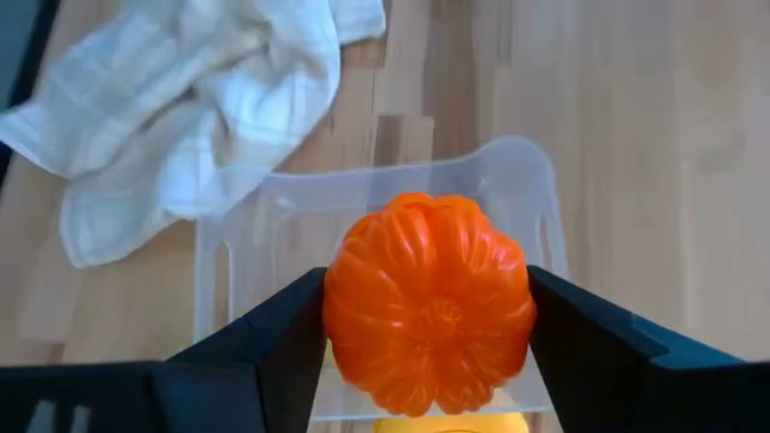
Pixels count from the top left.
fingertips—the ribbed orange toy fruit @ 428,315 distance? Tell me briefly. From the fingertips, the distance to the ribbed orange toy fruit @ 428,315 comes to 2 centimeters.
